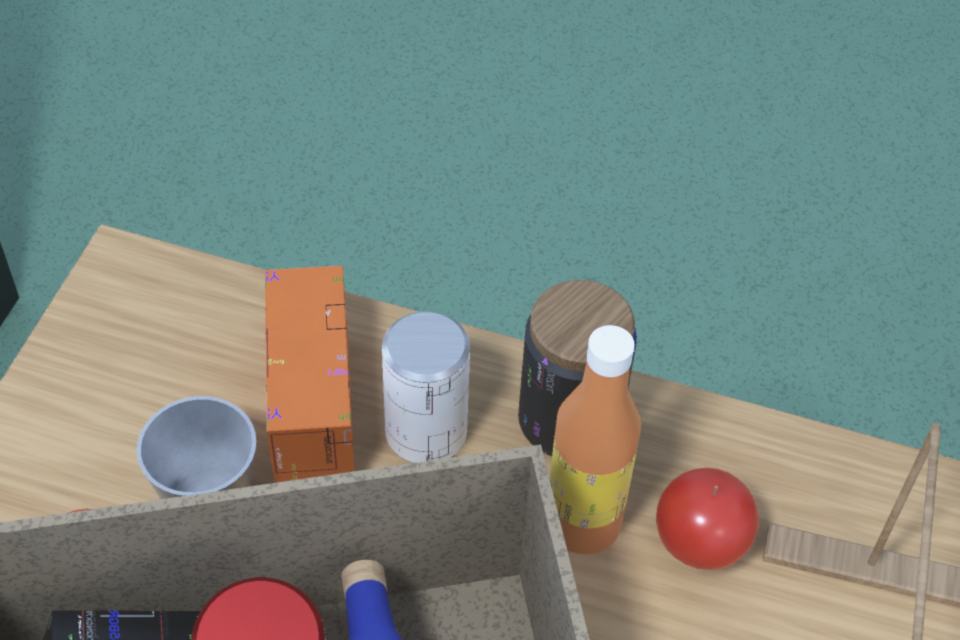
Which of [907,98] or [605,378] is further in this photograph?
[907,98]

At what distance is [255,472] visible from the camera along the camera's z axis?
47.73 inches

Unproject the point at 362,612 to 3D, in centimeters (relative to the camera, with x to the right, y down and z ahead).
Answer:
(-7.9, 19.7, 103.0)

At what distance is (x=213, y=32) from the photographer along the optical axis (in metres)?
2.72

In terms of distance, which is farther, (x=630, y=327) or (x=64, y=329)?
(x=64, y=329)

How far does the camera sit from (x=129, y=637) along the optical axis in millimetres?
1024

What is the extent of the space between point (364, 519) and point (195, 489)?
0.20 m

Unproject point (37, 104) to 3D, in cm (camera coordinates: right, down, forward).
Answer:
(-75.1, -36.6, 259.6)

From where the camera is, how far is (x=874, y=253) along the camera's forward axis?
2444 mm

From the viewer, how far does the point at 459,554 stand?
1.12 metres

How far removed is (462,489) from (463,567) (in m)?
0.11

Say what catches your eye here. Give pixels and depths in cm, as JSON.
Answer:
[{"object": "can", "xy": [426, 386], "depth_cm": 113.0}, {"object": "cup", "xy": [197, 447], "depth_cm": 119.1}]

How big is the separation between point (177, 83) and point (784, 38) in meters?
1.08

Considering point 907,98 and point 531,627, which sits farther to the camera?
point 907,98

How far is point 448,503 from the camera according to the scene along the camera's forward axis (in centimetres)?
105.6

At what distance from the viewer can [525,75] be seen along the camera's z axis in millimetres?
2672

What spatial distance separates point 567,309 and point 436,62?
1.61m

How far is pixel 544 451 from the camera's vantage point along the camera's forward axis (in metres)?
1.22
